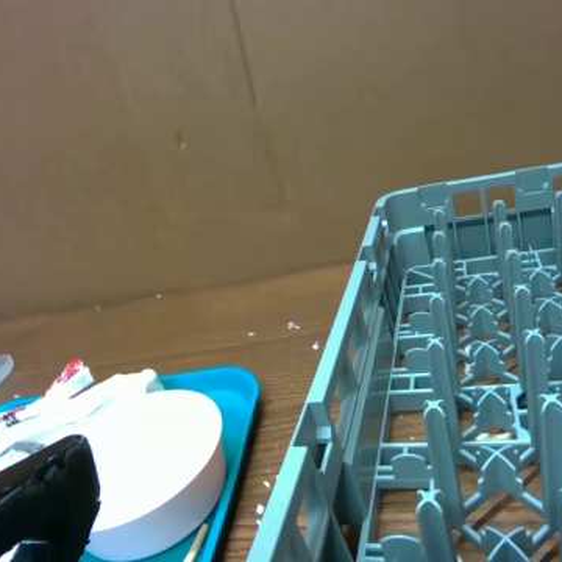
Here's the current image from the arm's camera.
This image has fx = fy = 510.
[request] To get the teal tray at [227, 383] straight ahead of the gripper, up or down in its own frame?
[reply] down
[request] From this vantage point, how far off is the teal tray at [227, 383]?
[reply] 17.7 in
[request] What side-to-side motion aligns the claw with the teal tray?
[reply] left 3.9 in
